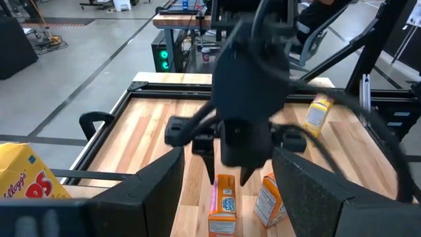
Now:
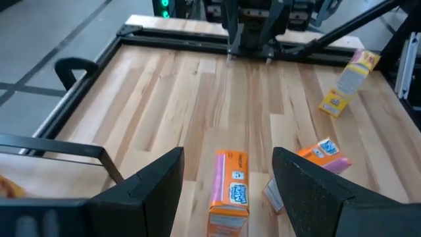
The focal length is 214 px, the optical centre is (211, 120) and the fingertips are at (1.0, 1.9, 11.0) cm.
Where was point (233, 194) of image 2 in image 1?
[224, 205]
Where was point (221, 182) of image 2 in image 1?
[215, 196]
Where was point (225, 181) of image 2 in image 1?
[218, 196]
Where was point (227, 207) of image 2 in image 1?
[220, 214]
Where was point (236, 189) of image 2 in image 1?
[226, 201]
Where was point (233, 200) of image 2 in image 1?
[224, 209]
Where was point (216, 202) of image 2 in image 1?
[212, 211]
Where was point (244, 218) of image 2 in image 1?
[234, 223]
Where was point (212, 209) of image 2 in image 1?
[209, 217]
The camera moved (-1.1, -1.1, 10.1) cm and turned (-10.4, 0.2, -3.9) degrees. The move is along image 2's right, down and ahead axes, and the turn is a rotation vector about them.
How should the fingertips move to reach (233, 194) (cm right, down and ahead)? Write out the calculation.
Same point in image 1: (224, 205)
Lens distortion: small
With the camera's turn undone = (224, 205) rotated by (10.4, -0.2, 3.9) degrees = (218, 163)
Disparity in y = 163 - 194 = -31 px
Pixels from centre = 163 - 120 = 43 px
Depth = (focal length × move down - pixels from centre × move ahead) / disparity = (214 × (-1.1) - 43 × 10.1) / (-31) = (-235.4 - 434.3) / (-31) = -669.7 / (-31) = 21.6 cm
Right of the camera = (x - centre x) × depth / focal length = (233 - 211) × 21.6 / 214 = 2.2 cm
Down from the camera = (y - centre y) × depth / focal length = (194 - 120) × 21.6 / 214 = 7.5 cm
Offset = (right, down, depth) - fingertips = (2.2, 7.5, 21.6) - (1.0, 1.9, 11.0) = (1.2, 5.6, 10.6) cm
Would the fingertips close on that exact spot? no
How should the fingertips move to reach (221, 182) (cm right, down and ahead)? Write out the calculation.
Same point in image 1: (215, 196)
Lens distortion: small
With the camera's turn undone = (215, 196) rotated by (10.4, -0.2, 3.9) degrees = (210, 155)
Disparity in y = 155 - 182 = -27 px
Pixels from centre = 155 - 120 = 35 px
Depth = (focal length × move down - pixels from centre × move ahead) / disparity = (214 × (-1.1) - 35 × 10.1) / (-27) = (-235.4 - 353.5) / (-27) = -588.9 / (-27) = 21.8 cm
Right of the camera = (x - centre x) × depth / focal length = (221 - 211) × 21.8 / 214 = 1.0 cm
Down from the camera = (y - centre y) × depth / focal length = (182 - 120) × 21.8 / 214 = 6.3 cm
Offset = (right, down, depth) - fingertips = (1.0, 6.3, 21.8) - (1.0, 1.9, 11.0) = (0.0, 4.4, 10.8) cm
Would the fingertips close on that exact spot? no
